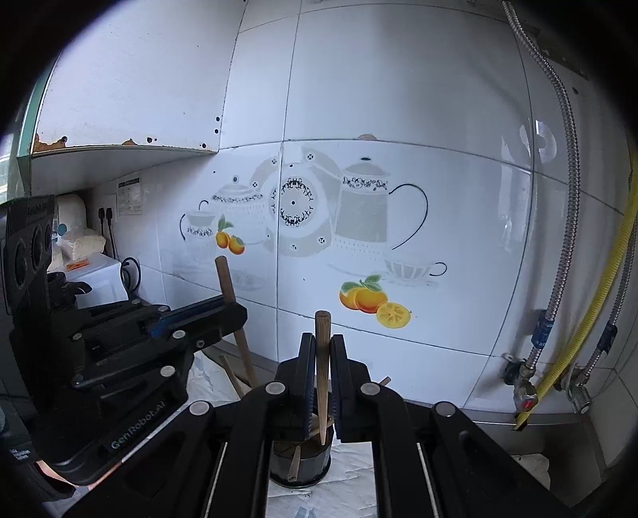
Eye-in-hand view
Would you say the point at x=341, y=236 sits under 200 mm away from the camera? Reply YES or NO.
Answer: NO
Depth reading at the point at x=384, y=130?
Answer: 251 mm
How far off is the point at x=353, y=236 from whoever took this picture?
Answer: 305 mm
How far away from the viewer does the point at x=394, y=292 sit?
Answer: 305 mm
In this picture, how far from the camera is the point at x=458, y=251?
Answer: 259 mm
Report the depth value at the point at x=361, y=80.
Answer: 238 mm
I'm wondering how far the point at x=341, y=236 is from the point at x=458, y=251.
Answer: 149 mm
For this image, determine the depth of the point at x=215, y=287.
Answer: 426 mm
